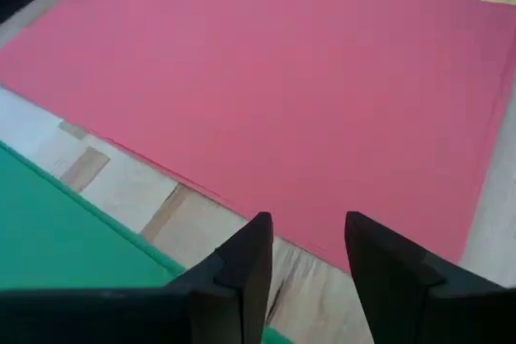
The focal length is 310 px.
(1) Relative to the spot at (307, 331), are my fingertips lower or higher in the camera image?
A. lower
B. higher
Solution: B
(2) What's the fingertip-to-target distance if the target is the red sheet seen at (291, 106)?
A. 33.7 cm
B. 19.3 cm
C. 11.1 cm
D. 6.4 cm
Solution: C
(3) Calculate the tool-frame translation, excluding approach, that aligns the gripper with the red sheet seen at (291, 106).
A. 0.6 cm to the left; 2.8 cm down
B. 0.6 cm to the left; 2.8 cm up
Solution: B
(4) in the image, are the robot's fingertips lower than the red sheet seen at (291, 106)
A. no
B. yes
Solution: B
